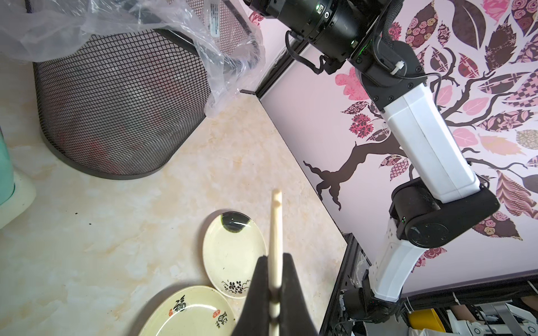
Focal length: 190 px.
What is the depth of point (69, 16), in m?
0.118
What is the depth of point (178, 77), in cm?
19.2
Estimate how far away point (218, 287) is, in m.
0.319
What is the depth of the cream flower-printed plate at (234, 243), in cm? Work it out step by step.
Actual size ~ 14.6 cm
Edge pixels: (214, 287), (248, 217)
Apparent size = sqrt((248 - 214)**2 + (287 - 217)**2) = 78 px
Depth = focal length * actual size / apparent size = 190 * 14.6 / 78 = 35.6 cm
